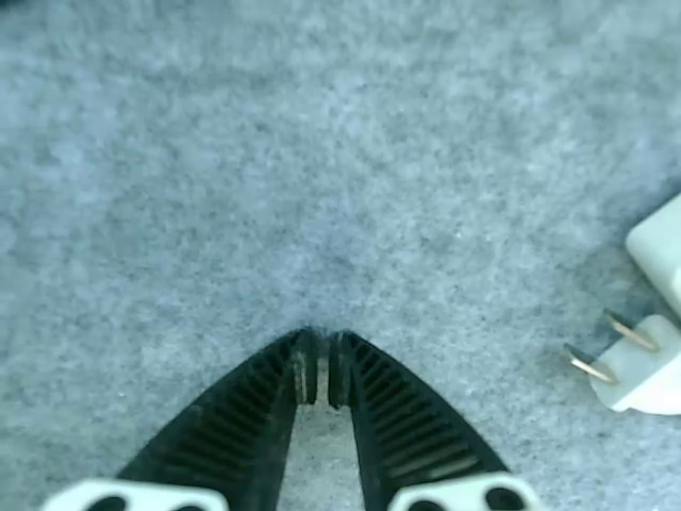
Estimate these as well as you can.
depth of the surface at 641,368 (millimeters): 114
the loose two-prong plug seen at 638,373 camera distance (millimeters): 113
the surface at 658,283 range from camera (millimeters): 102
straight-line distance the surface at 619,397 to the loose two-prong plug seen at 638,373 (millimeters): 7
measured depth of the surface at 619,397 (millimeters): 115
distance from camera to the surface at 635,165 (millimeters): 102
